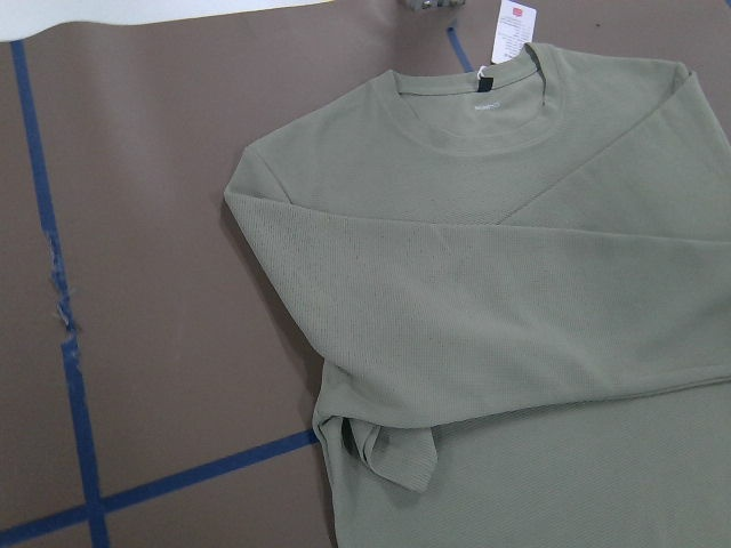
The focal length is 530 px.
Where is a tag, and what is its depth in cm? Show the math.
Location: (516, 19)
Edge pixels: (497, 30), (532, 37)
Size in the image = √((532 - 497)² + (37 - 30)²) = 36 px
True size ≈ 3.9 cm
Distance = focal length · true size / size in the image = 530 · 3.9 / 36 = 57.4 cm
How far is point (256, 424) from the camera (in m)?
0.361
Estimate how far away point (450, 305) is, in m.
0.421
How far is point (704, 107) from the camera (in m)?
0.569
